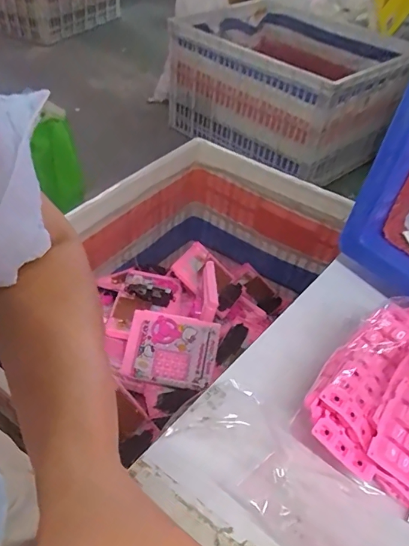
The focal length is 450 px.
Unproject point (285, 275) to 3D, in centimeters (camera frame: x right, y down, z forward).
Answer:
(22.1, 1.5, 126.3)

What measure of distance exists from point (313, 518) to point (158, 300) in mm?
702

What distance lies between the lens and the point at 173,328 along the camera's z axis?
0.80 m

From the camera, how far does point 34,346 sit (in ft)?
0.90

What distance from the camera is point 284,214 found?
1164 mm

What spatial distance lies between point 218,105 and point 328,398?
1.91 meters

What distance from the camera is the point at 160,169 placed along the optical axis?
4.140 feet

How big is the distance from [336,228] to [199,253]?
325mm

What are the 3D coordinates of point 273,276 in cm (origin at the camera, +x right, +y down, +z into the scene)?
(18.9, 1.8, 128.0)

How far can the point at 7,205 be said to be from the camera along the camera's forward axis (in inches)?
10.57

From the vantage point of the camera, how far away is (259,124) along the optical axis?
1916 mm

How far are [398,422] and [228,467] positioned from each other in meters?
0.12

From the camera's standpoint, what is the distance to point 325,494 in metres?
0.29

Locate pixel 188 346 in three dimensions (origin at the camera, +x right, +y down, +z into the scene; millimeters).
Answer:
(-30, 135, 793)

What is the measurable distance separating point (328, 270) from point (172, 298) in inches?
19.72

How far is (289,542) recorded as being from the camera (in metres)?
0.27

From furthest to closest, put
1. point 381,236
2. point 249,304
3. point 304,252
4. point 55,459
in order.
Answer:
point 304,252 → point 249,304 → point 381,236 → point 55,459

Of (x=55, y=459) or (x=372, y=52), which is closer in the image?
(x=55, y=459)

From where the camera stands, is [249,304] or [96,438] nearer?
[96,438]

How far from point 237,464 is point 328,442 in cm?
6.4

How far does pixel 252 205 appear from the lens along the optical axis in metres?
1.22

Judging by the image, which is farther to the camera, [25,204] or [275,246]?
[275,246]

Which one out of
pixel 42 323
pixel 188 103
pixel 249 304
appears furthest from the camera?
pixel 188 103
